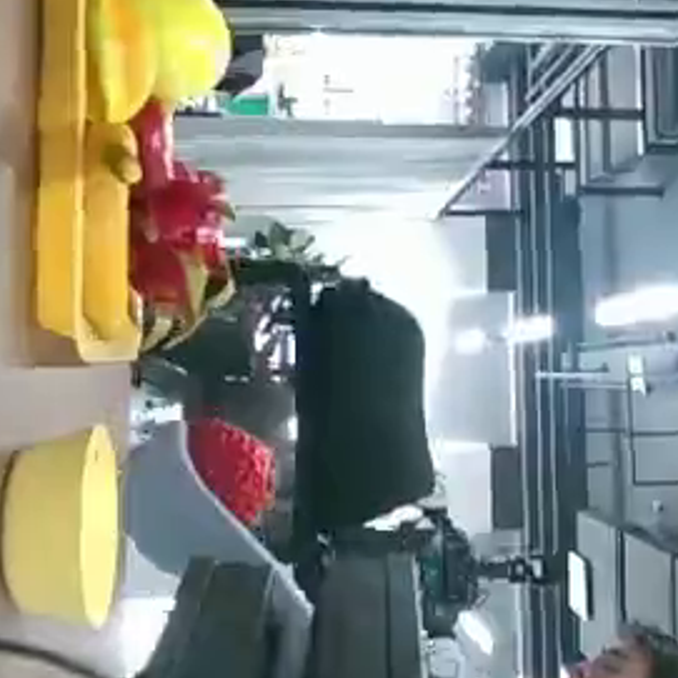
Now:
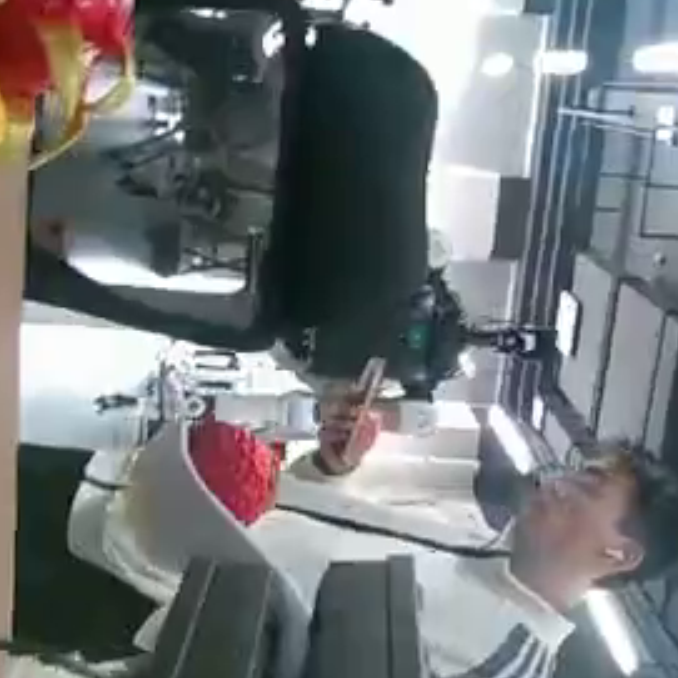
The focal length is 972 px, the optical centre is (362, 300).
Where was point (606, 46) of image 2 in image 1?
[570, 310]
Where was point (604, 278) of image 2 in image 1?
[606, 532]
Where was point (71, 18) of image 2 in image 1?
[196, 249]
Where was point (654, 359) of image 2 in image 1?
[669, 604]
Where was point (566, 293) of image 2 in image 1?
[573, 554]
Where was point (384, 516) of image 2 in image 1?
out of view
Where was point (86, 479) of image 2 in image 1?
out of view
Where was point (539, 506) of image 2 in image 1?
out of view
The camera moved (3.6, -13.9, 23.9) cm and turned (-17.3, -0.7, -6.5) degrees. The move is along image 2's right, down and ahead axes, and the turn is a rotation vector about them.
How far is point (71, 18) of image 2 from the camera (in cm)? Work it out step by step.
Same point in image 1: (196, 249)
Lens distortion: small
Without the rotation = (196, 249) rotated by (17.3, 0.7, 6.5) degrees = (222, -78)
Disparity in x = 222 - 71 = 151 px
Pixels from centre = 222 - 362 = -140 px
Depth = (focal length · move right - pixels from centre · move ahead) / disparity = (972 · 3.6 - (-140) · 23.9) / 151 = (3499.2 - (-3346)) / 151 = 6845.2 / 151 = 45.3 cm
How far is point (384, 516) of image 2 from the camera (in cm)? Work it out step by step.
Same point in image 1: out of view, so can't triangulate
Depth ≈ 149.4 cm
